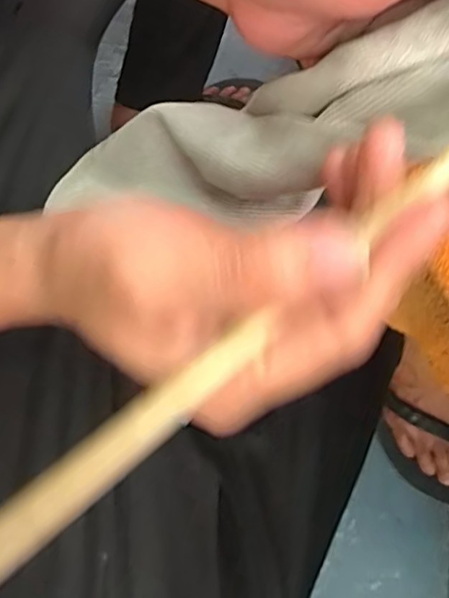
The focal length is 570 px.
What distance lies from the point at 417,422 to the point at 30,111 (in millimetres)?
492

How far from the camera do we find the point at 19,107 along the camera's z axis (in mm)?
395

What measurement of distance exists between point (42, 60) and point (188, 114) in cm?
16.5

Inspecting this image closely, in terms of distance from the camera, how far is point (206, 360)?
0.607ft

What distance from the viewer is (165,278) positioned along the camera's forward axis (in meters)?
0.180

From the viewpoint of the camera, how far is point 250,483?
0.381 meters

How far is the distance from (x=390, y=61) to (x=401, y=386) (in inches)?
20.11

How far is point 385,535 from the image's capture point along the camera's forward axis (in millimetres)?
672

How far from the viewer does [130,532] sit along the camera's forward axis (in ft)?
1.008

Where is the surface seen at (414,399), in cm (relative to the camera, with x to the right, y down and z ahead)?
(20.3, 9.6, 63.8)

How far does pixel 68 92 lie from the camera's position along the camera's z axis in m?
0.397

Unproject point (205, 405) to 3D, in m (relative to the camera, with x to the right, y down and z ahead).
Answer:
(-0.005, 0.029, 0.190)

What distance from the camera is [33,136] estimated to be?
391mm

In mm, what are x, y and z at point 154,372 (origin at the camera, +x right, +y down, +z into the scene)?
(-21, 19, 191)

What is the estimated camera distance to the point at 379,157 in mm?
172
